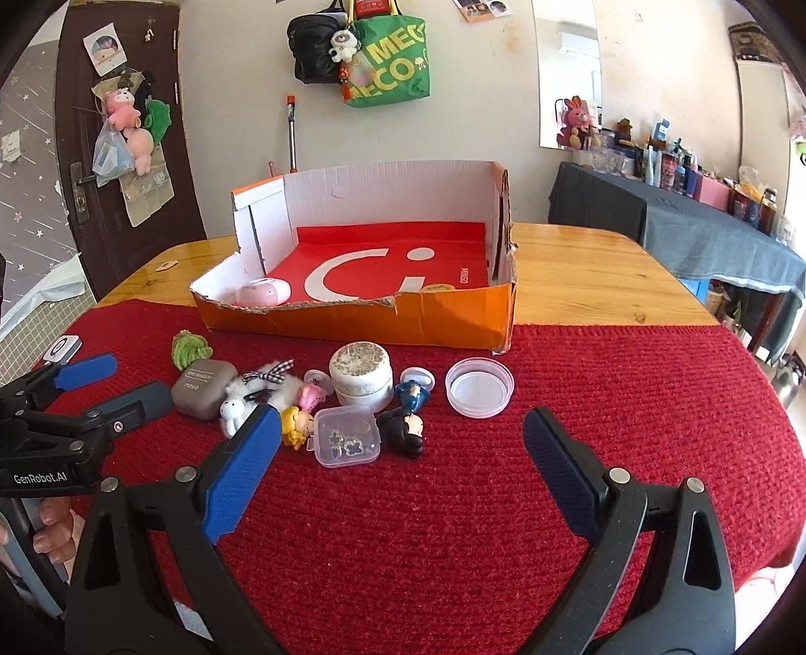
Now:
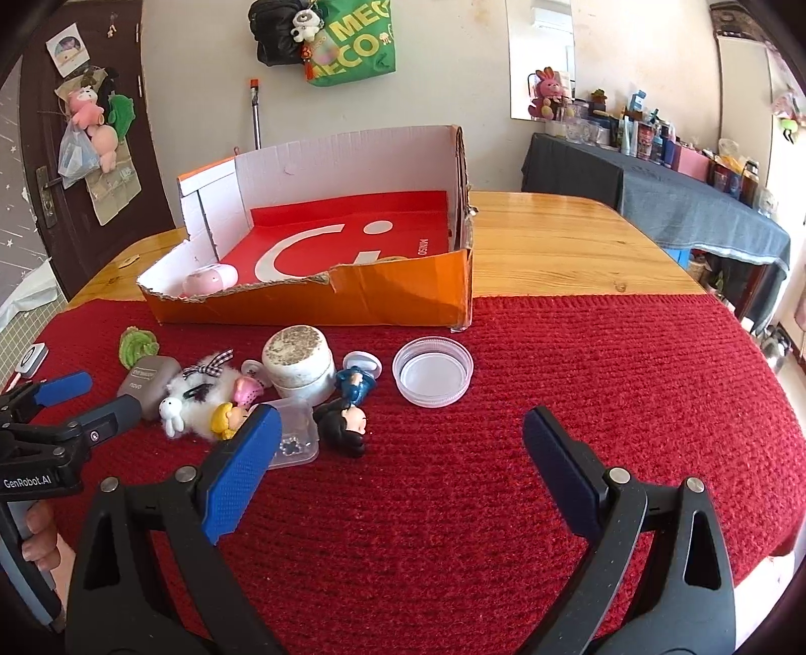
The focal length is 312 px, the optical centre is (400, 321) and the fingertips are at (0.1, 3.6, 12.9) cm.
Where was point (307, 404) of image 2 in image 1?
[369, 411]
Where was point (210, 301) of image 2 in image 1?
[273, 313]
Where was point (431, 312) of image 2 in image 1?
[478, 336]
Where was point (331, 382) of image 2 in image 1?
[390, 393]
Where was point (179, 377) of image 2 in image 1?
[238, 381]
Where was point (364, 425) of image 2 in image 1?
[421, 430]
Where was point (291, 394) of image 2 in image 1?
[355, 402]
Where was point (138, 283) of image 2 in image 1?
[191, 290]
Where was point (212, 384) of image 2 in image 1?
[274, 390]
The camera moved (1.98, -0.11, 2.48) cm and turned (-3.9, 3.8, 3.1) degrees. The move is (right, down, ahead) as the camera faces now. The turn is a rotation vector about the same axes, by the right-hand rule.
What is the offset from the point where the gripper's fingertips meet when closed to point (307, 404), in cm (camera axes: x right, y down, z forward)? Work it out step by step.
Match in image 1: (369, 411)
Lens distortion: too large to triangulate
Depth ~ 14.1 cm
Right of the camera ~ -4.5 cm
Down from the camera ~ 4.0 cm
Offset = (right, down, depth) - fingertips = (-4.5, 4.0, 14.1) - (0.1, 3.6, 12.9) = (-4.6, 0.4, 1.2) cm
Between the fingers? maybe
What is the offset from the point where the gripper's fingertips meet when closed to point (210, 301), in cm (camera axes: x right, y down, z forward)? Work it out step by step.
Match in image 1: (273, 313)
Lens distortion: too large to triangulate
Depth ~ 17.7 cm
Right of the camera ~ -12.5 cm
Down from the camera ~ -1.3 cm
Offset = (right, down, depth) - fingertips = (-12.5, -1.3, 17.7) - (0.1, 3.6, 12.9) = (-12.6, -4.9, 4.8) cm
Between the fingers? no
